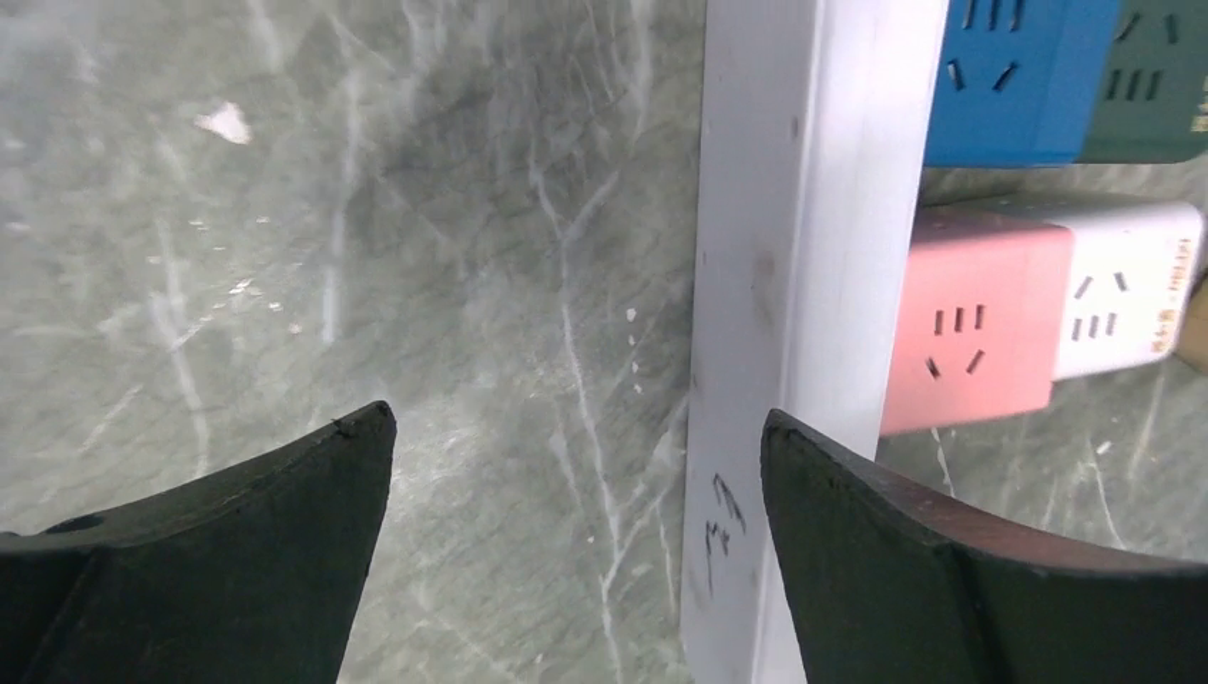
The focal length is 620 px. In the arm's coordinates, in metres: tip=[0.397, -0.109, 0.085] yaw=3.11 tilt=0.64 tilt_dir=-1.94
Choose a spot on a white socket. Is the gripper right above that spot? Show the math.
White socket: pixel (1138, 234)
Where the gripper would land: (537, 339)
Gap right in the picture ≈ 0.180 m
Gap up in the picture ≈ 0.040 m
Picture right, in the arm's axes = (cos(yaw), sin(yaw)) = (cos(3.11), sin(3.11)) = (-1.000, 0.032)
Picture up, in the arm's axes = (-sin(yaw), cos(yaw)) = (-0.032, -1.000)
Move = gap right * picture right + gap up * picture up = 0.180 * (-1.000, 0.032) + 0.040 * (-0.032, -1.000) = (-0.181, -0.034) m
Goal = tip + move = (0.397, -0.109) + (-0.181, -0.034) = (0.216, -0.143) m
Distance to move = sqrt((-0.181)^2 + (-0.034)^2) = 0.184 m
Lined up (within 0.02 m)? 0.184 >= 0.02, so no
